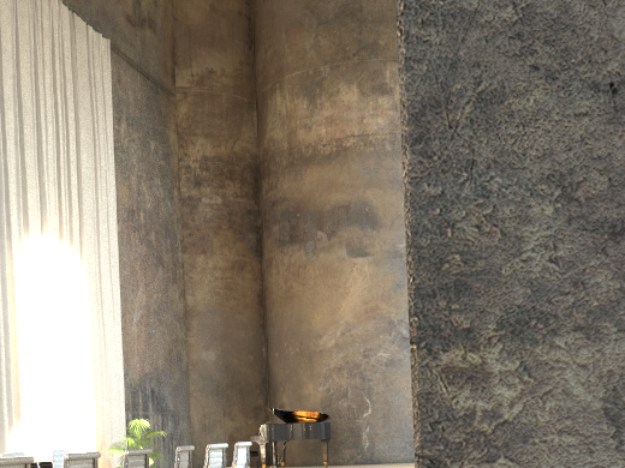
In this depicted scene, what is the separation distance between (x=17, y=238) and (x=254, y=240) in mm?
9310

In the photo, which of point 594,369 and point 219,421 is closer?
point 594,369

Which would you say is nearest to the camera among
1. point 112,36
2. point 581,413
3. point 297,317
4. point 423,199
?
point 581,413

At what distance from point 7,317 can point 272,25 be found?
11485mm

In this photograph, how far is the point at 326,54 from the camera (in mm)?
24015

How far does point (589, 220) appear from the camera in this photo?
1254 mm

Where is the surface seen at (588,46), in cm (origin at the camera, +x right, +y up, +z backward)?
(32, 21, -129)

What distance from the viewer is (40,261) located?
17.2 metres

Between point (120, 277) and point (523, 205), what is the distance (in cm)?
1984

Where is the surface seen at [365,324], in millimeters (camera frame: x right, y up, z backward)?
(1150, -1930, -22780)

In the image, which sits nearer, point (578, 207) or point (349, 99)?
point (578, 207)

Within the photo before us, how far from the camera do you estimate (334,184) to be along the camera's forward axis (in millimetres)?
23472

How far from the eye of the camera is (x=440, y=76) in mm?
1325

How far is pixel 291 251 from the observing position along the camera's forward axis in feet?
78.4

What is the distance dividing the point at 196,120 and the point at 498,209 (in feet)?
78.7

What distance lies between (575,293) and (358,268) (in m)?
21.8

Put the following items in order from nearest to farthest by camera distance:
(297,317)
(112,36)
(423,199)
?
(423,199) → (112,36) → (297,317)

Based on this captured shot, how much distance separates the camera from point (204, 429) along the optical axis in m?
23.6

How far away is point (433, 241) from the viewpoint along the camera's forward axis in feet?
4.24

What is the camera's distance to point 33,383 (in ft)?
53.9

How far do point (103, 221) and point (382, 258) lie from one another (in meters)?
6.29

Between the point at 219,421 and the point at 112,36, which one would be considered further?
the point at 219,421

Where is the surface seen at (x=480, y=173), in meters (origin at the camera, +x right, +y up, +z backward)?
(0.20, 0.07, -1.29)
